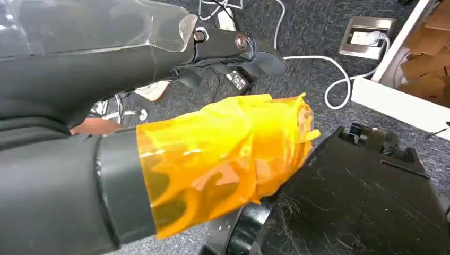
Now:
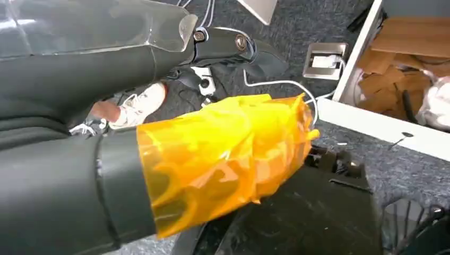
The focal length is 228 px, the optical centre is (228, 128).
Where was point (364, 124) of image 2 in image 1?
[402, 109]
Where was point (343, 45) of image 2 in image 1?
[390, 20]
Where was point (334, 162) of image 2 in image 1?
[382, 143]
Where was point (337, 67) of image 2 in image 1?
[379, 45]
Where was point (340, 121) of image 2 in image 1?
[375, 104]
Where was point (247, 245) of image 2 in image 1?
[300, 216]
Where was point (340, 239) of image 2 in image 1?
[403, 223]
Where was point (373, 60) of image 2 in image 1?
[424, 39]
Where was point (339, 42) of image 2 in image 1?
[386, 17]
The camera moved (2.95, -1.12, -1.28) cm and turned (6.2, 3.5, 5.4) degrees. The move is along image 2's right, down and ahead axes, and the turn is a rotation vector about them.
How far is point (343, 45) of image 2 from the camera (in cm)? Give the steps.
In image 1: (390, 20)
Lens distortion: small
With the camera's turn undone = (390, 20) rotated by (-6.2, -3.5, -5.4) degrees = (355, 40)
Parallax in x = 355 - 343 = 12 px
Pixels from centre = 355 - 228 = 127 px
Depth = (focal length * move right - pixels from centre * move ahead) / parallax = (228 * 2.95 - 127 * (-1.28)) / 12 = (672.6 - (-162.56)) / 12 = 835.16 / 12 = 69.6 cm
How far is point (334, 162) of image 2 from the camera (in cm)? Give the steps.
In image 1: (382, 143)
Lens distortion: small
With the camera's turn undone = (382, 143) rotated by (-6.2, -3.5, -5.4) degrees = (366, 153)
Parallax in x = 366 - 334 = 32 px
Pixels from centre = 366 - 228 = 138 px
Depth = (focal length * move right - pixels from centre * move ahead) / parallax = (228 * 2.95 - 138 * (-1.28)) / 32 = (672.6 - (-176.64)) / 32 = 849.24 / 32 = 26.5 cm
